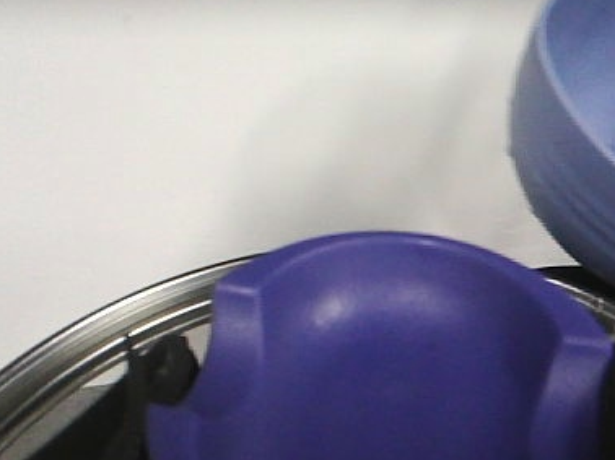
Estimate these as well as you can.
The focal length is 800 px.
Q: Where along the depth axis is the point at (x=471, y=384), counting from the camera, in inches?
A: 4.6in
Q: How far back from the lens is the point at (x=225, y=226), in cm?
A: 50.8cm
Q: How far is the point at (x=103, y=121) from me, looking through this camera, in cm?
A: 45.7cm
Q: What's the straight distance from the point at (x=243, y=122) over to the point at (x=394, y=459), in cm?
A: 38.3cm
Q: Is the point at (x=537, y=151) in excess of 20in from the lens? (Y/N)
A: N
